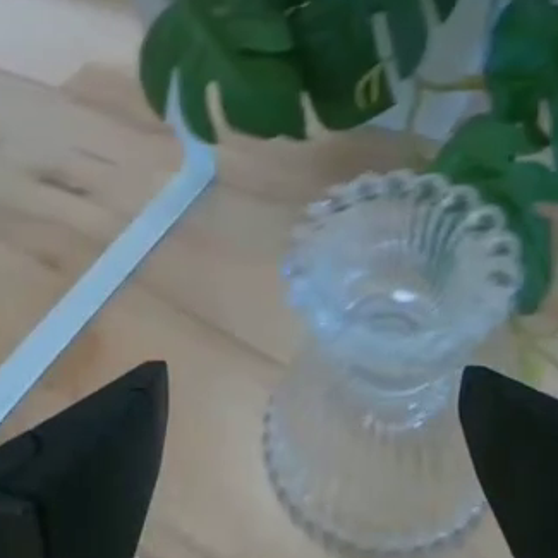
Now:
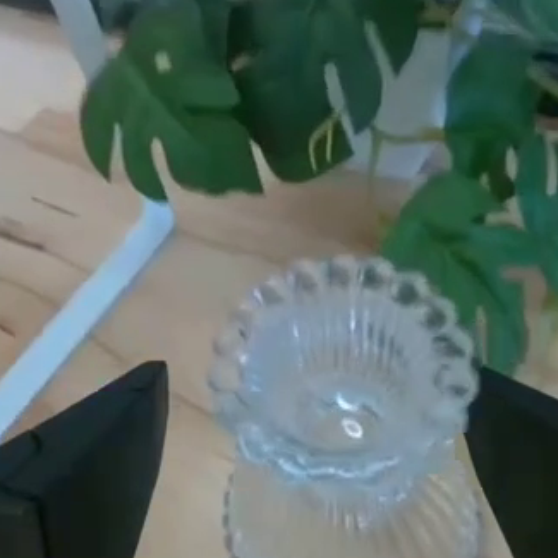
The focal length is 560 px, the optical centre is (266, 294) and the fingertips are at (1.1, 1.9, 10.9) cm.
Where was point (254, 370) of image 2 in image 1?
[322, 268]
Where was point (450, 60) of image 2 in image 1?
[491, 16]
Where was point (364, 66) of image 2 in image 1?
[412, 14]
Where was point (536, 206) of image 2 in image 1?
out of view
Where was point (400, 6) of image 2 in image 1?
out of view
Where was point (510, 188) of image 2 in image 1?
[543, 139]
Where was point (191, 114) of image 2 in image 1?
[245, 58]
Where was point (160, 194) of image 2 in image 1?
[211, 136]
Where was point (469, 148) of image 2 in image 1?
[506, 98]
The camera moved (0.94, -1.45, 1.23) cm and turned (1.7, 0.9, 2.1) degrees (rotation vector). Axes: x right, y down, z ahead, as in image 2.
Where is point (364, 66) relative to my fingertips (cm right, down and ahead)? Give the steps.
Same point in image 1: (412, 14)
Lens distortion: small
Corrected for the turn = (412, 14) rotated by (-1.7, -0.9, -2.1) degrees = (391, 31)
Parallax in y = 31 − 66 = -35 px
Pixels from centre = 31 − 294 = -263 px
Depth = (focal length × move down − pixels from centre × move ahead) / parallax = (560 × (-1.45) − (-263) × 1.23) / (-35) = (-812 − (-323.49)) / (-35) = -488.51 / (-35) = 14.0 cm
Right of the camera = (x − centre x) × depth / focal length = (364 − 266) × 14.0 / 560 = 2.5 cm
Down from the camera = (y − centre y) × depth / focal length = (66 − 294) × 14.0 / 560 = -5.7 cm
From the fingertips = (right, down, depth) − fingertips = (2.5, -5.7, 14.0) − (1.1, 1.9, 10.9) = (1.4, -7.6, 3.1) cm
Would closing now pinch that exact spot? no
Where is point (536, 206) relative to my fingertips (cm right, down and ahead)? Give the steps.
Same point in image 1: out of view, so can't triangulate
Depth ≈ 14.0 cm
Right of the camera = (x − centre x) × depth / focal length = (536 − 266) × 14.0 / 560 = 6.8 cm
Down from the camera = (y − centre y) × depth / focal length = (206 − 294) × 14.0 / 560 = -2.2 cm
From the fingertips = (right, down, depth) − fingertips = (6.8, -2.2, 14.0) − (1.1, 1.9, 10.9) = (5.7, -4.1, 3.1) cm
Would closing now pinch that exact spot? no
